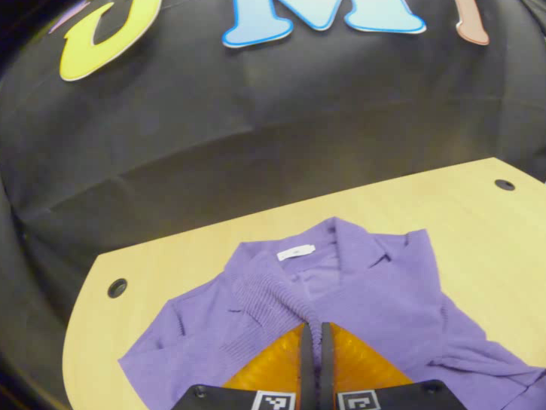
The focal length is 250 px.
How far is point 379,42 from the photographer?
0.339 meters

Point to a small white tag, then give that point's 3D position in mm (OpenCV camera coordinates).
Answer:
[295,251], at (32, 78, 348)

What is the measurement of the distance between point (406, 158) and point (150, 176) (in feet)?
1.881

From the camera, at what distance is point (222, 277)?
33.4cm

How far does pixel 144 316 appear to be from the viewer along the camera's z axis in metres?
0.308

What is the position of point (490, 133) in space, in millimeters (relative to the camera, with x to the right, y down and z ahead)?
(598, -253, 444)

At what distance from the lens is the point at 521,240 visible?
22.8 cm

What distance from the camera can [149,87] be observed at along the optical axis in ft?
1.276

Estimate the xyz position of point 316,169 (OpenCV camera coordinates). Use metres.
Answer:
(0.089, -0.083, 0.487)

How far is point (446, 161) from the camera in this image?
492 millimetres

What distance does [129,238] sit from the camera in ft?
1.777

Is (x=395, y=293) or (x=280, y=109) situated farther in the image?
(x=280, y=109)

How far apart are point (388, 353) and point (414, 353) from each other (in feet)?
0.082

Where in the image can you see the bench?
[534, 243]

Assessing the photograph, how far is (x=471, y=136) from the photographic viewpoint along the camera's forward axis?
452 mm

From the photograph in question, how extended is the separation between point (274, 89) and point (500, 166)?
2.131 feet

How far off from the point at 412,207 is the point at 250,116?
0.356 m

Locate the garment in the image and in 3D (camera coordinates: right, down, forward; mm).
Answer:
[376, 296], at (111, 115, 229)

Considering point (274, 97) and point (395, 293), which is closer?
point (395, 293)

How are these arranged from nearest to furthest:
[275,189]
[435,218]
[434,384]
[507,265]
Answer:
1. [434,384]
2. [507,265]
3. [435,218]
4. [275,189]
